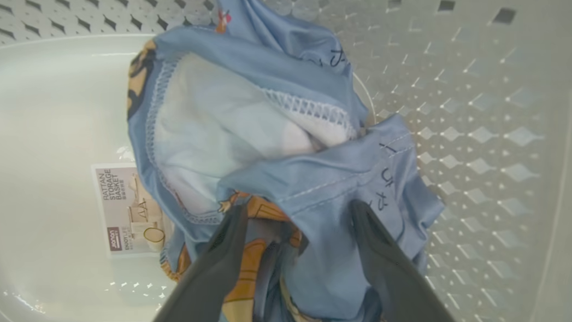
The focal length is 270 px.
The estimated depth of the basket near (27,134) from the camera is 15.2 centimetres.
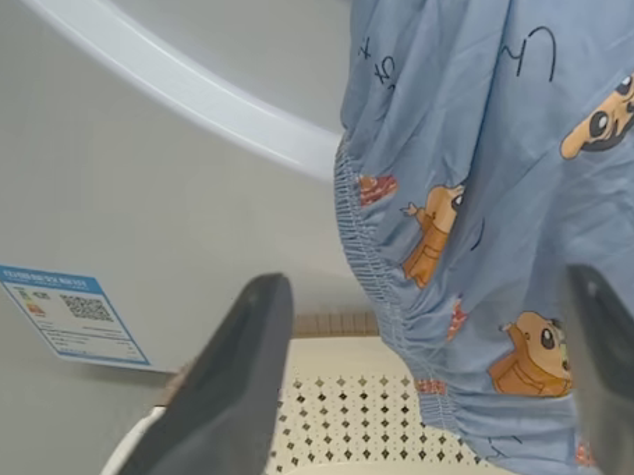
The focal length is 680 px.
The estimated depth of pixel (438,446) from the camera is 41.4 centimetres.
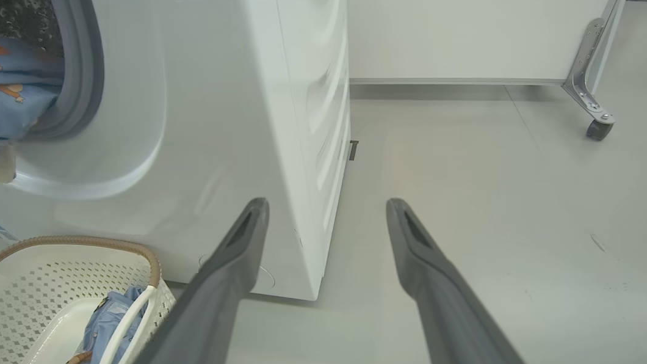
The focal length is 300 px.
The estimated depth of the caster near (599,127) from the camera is 72.0 centimetres.
